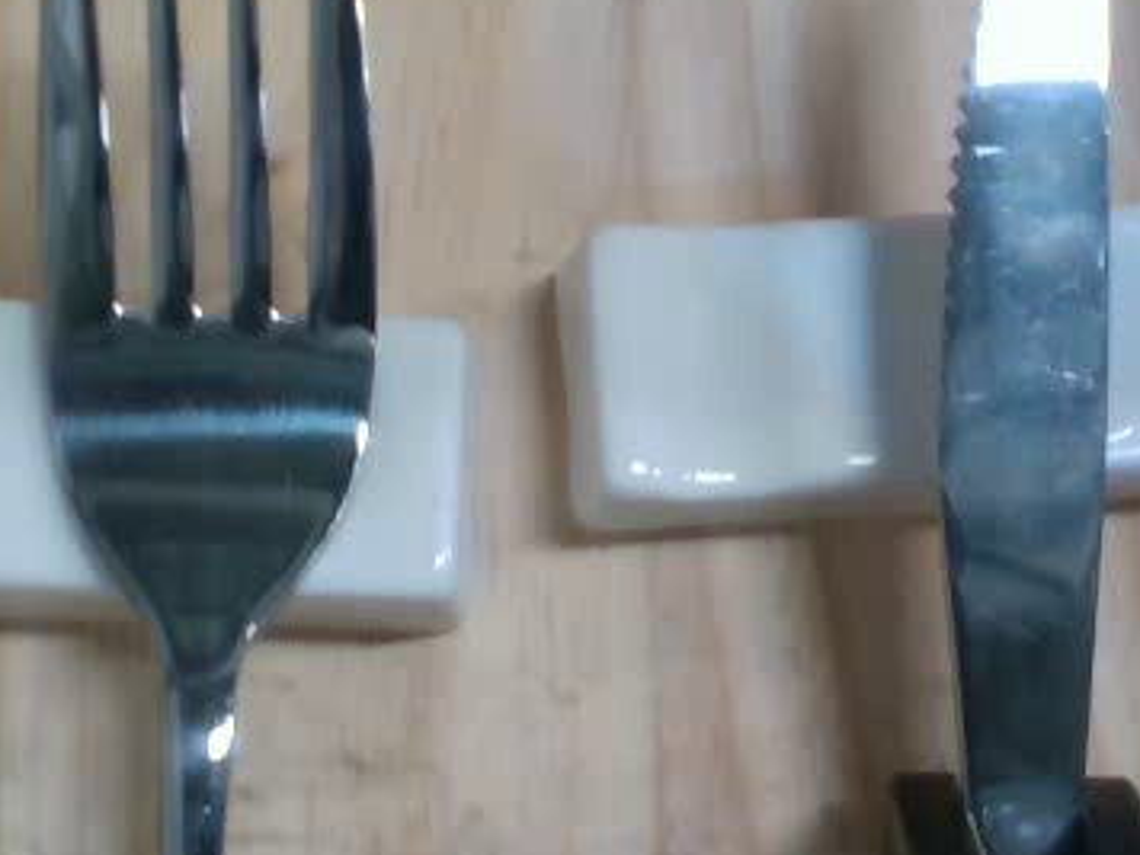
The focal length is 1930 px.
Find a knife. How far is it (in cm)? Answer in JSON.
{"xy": [1023, 440], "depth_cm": 18.4}
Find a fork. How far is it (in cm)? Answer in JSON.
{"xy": [203, 440], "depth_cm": 20.7}
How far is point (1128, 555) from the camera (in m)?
0.235
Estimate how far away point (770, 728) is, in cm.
22.7
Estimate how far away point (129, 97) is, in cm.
23.1
